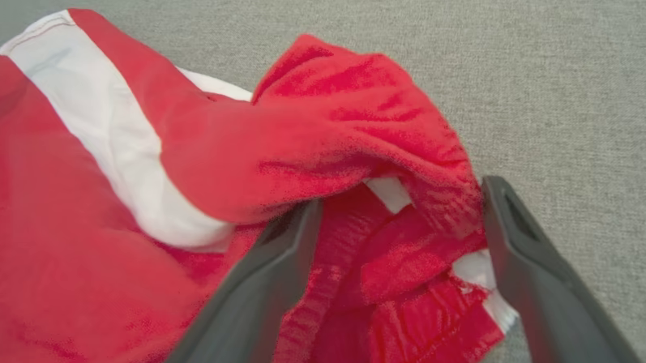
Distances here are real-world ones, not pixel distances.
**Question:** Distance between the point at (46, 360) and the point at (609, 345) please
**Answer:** Approx. 14.2 centimetres.

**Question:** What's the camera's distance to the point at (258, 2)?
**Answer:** Approx. 25.2 centimetres.

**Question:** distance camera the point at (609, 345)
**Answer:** Approx. 5.8 centimetres.

